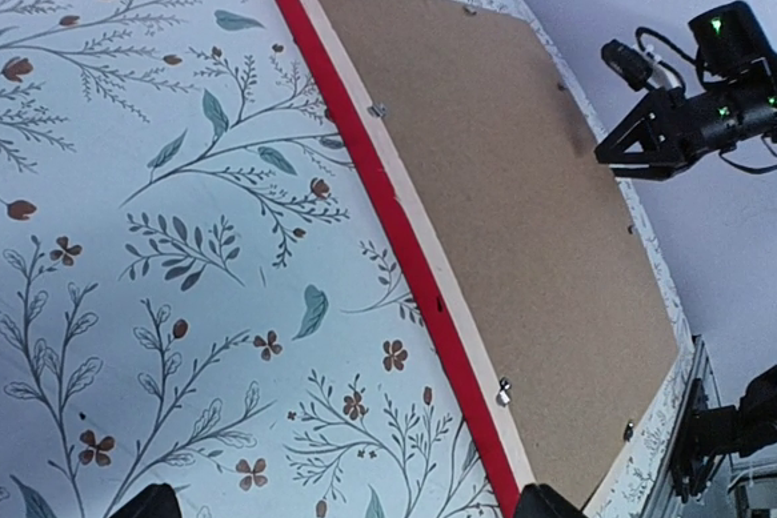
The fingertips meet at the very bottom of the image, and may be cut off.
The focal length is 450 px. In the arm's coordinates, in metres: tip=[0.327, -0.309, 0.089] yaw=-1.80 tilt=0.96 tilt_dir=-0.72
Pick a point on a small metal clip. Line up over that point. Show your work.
Small metal clip: at (503, 382)
Where the gripper would land: (224, 482)
Offset right in the image ≈ 0.150 m
Offset up in the image ≈ 0.049 m
Image right, in the arm's axes = (cos(yaw), sin(yaw)) = (cos(-1.80), sin(-1.80)) = (-0.227, -0.974)
Image up, in the arm's axes = (-sin(yaw), cos(yaw)) = (0.974, -0.227)
Move = offset right × image right + offset up × image up = 0.150 × (-0.227, -0.974) + 0.049 × (0.974, -0.227) = (0.014, -0.157) m
Goal = tip + move = (0.327, -0.309) + (0.014, -0.157) = (0.341, -0.466) m
Length of the move = √(0.014² + (-0.157)²) = 0.158 m
Lined up before the move (within 0.02 m)? 0.158 ≥ 0.02, so no
